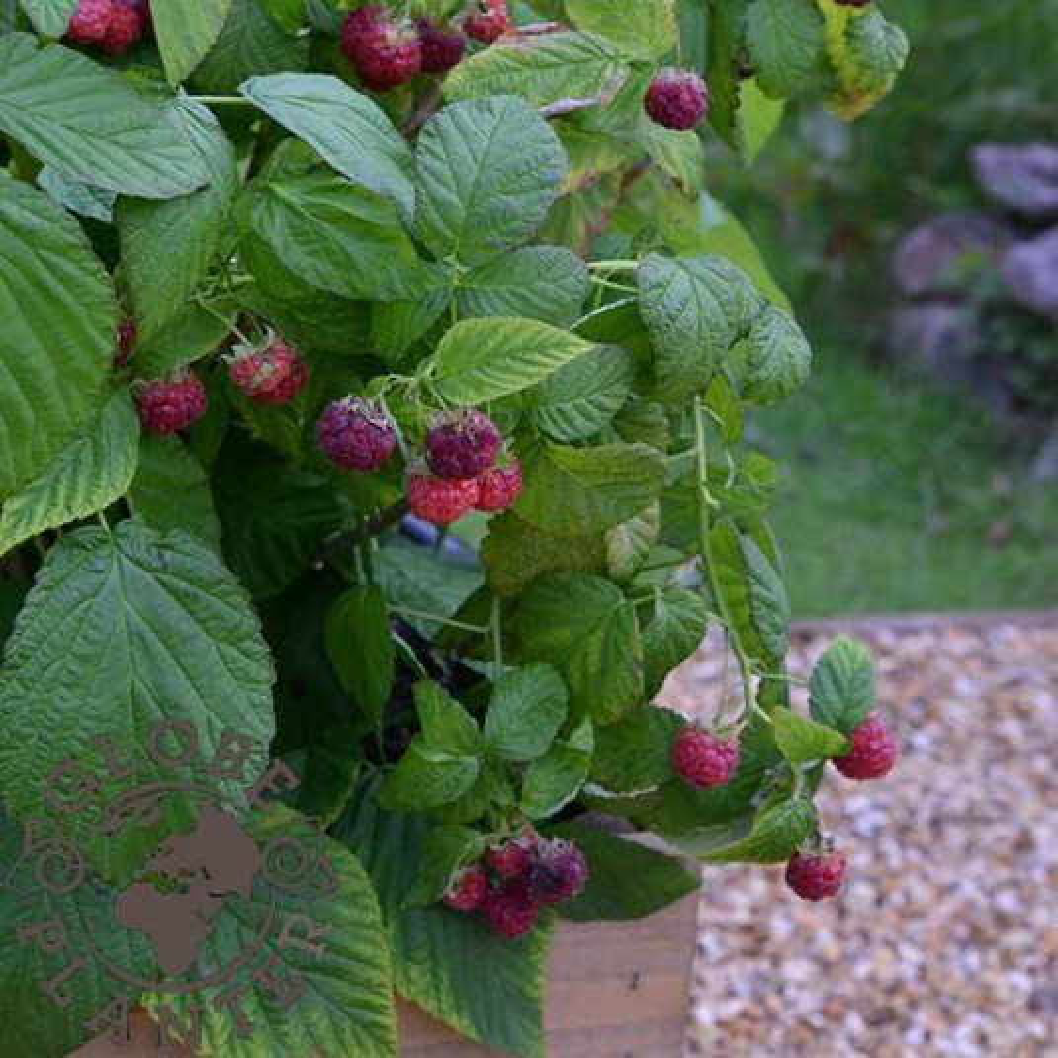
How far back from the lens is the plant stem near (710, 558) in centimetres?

82.1 centimetres

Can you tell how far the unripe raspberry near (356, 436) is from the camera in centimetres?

69.2 centimetres

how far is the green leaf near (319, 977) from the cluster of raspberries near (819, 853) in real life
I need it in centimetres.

14.5 centimetres

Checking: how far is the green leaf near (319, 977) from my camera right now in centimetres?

80.1 centimetres

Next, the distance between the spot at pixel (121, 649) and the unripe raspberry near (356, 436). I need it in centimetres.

8.8 centimetres

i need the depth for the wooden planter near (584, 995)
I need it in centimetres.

89.7 centimetres

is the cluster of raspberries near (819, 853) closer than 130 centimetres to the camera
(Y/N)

Y

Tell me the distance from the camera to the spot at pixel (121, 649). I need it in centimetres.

72.7 centimetres

